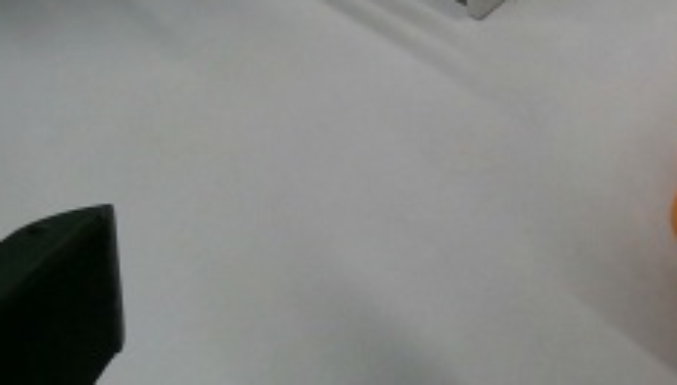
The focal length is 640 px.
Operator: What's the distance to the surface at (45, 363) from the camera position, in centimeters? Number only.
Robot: 7.6
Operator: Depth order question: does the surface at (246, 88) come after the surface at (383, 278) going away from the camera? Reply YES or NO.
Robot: YES
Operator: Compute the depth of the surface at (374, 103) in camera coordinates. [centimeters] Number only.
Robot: 23.2
